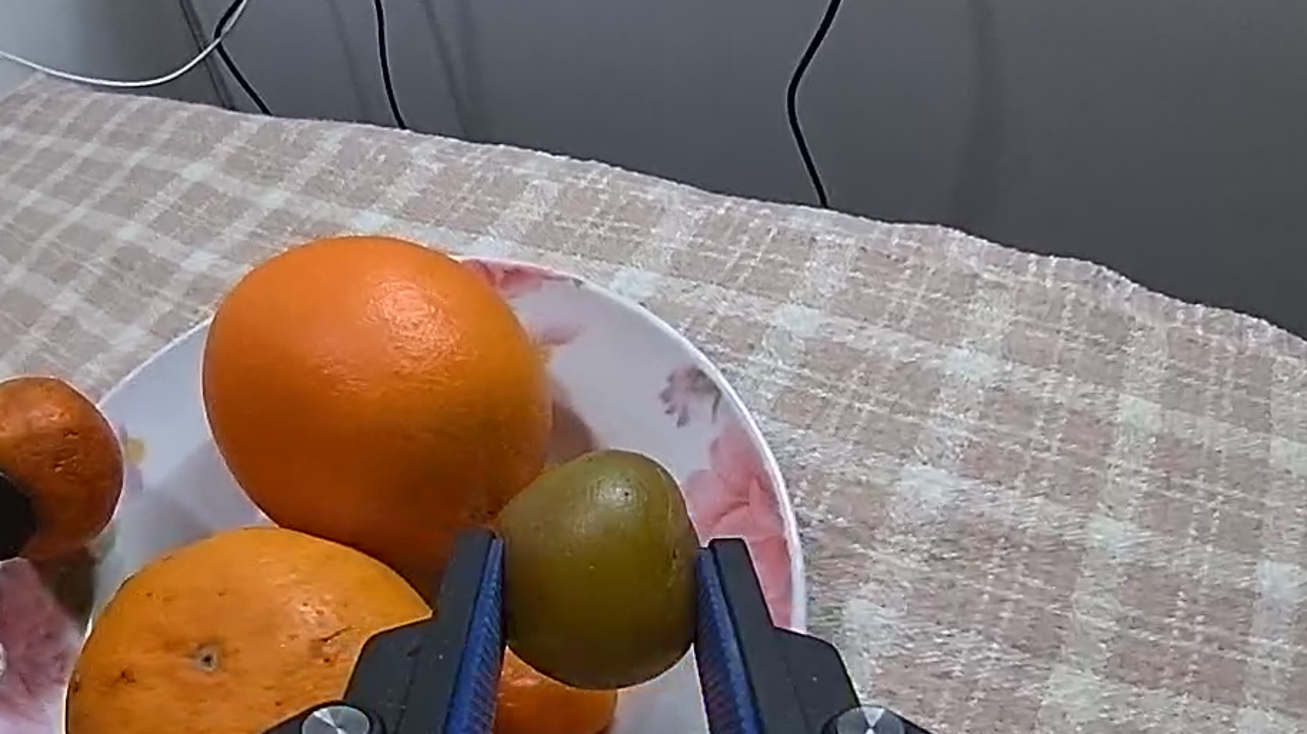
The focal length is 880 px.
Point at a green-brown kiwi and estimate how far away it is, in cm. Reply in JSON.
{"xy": [600, 567], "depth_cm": 11.4}
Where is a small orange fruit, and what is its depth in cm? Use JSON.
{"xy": [557, 710], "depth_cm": 14.5}
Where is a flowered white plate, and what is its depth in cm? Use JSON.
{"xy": [729, 437], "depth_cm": 17.0}
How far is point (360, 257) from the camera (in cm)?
16.5
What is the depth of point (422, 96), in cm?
53.1
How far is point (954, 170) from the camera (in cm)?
38.8
